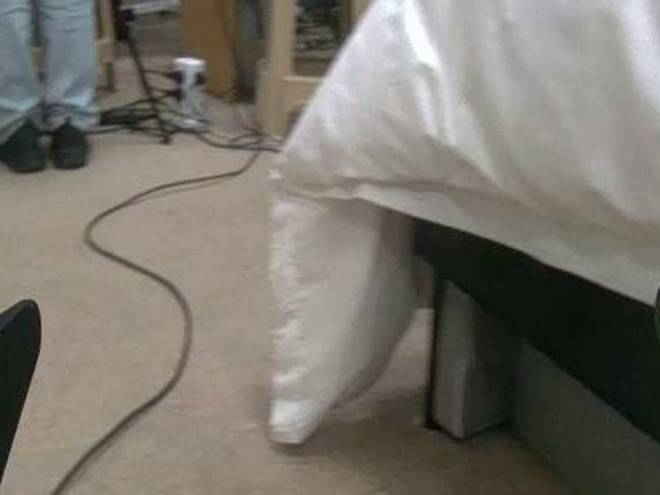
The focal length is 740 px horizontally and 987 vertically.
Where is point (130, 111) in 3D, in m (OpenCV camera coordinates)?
(-0.622, -0.315, 2.271)

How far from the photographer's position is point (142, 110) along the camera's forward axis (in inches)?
90.76

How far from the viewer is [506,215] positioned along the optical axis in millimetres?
608

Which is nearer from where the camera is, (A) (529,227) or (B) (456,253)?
(A) (529,227)

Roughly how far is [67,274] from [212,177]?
1.934 ft

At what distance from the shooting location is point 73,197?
5.677 ft

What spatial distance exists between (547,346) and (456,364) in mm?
228

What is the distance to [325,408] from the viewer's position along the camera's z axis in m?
0.980

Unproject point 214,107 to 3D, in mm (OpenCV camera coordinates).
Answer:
(-400, -357, 2519)

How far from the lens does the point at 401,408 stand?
1070 mm

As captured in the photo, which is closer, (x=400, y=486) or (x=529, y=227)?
(x=529, y=227)

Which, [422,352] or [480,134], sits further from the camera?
[422,352]

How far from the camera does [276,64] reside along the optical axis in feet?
7.131

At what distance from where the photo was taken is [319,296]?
94.7 cm

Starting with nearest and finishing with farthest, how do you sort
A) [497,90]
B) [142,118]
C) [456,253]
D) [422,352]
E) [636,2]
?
[636,2] < [497,90] < [456,253] < [422,352] < [142,118]

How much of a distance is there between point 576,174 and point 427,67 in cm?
18.3

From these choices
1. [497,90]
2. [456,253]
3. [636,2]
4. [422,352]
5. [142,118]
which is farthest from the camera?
[142,118]

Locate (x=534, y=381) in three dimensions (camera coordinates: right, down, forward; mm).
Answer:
(261, 130, 963)

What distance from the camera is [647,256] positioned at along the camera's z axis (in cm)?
45.6

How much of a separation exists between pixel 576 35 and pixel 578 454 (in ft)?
1.806

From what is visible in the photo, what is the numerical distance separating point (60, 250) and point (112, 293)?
0.215 meters

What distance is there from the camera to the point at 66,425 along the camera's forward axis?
0.986m

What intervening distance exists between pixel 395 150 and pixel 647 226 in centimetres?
32.7
